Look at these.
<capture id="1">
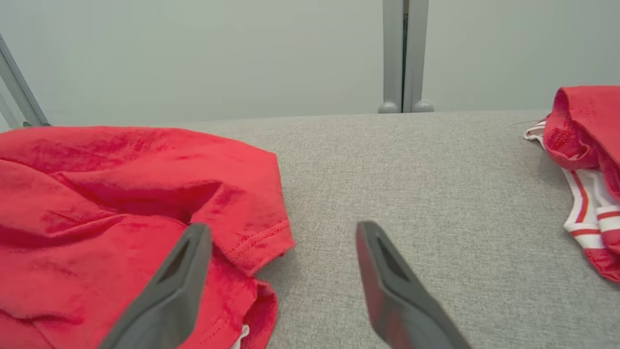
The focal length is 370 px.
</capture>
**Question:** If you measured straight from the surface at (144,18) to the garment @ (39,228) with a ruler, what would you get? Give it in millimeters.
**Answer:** 719 millimeters

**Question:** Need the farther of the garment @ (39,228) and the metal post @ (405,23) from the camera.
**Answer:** the metal post

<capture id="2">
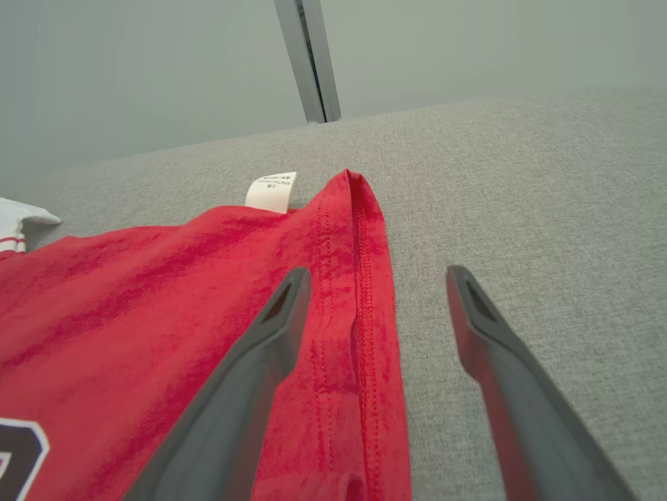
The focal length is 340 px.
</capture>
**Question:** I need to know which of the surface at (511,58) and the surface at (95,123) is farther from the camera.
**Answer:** the surface at (95,123)

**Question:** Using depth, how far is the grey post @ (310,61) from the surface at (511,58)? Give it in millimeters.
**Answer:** 387 millimeters

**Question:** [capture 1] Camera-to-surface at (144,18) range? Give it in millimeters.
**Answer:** 801 millimeters

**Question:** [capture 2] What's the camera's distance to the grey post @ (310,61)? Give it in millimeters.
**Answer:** 660 millimeters

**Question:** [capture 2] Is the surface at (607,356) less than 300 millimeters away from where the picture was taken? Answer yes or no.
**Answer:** yes

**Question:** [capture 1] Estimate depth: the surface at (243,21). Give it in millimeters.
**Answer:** 766 millimeters

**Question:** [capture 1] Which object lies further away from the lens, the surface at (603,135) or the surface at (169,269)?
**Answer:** the surface at (603,135)

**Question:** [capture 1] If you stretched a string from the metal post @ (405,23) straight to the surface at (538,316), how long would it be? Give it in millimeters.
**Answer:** 638 millimeters

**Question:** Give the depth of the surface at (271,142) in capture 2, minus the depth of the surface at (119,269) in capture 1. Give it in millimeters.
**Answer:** 144 millimeters

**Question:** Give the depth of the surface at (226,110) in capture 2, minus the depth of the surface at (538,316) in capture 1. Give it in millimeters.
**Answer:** 535 millimeters

